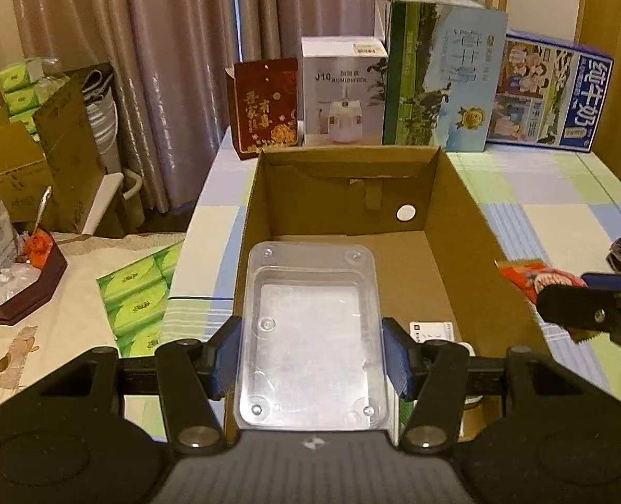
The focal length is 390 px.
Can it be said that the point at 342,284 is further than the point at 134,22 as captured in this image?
No

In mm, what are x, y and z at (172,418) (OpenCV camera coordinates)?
(-26, 32, 67)

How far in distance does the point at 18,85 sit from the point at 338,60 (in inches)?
43.04

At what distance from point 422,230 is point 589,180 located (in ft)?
1.36

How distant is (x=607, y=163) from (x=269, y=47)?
1.24 m

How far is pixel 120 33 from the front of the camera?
1206 millimetres

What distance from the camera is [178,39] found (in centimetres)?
132.7

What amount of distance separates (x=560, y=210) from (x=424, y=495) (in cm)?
63.8

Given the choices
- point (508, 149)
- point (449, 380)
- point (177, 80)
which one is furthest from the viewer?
point (177, 80)

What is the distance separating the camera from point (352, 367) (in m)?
0.13

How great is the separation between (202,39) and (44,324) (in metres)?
1.17

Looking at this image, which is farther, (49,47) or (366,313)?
(49,47)

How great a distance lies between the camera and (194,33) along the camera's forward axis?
1306mm

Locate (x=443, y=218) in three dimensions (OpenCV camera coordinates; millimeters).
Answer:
(154, -38, 432)

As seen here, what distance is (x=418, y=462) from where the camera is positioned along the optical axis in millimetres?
56

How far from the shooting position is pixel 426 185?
459 millimetres

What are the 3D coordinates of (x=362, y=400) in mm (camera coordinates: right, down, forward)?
(17, 51, 126)

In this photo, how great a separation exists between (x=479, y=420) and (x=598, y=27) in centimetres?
84.4

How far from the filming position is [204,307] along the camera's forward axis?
16.84 inches

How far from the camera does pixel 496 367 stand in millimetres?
91

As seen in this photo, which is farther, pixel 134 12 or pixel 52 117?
pixel 134 12

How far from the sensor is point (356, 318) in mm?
145

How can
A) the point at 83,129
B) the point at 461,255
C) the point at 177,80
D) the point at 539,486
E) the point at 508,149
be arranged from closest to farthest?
the point at 539,486 → the point at 461,255 → the point at 508,149 → the point at 83,129 → the point at 177,80
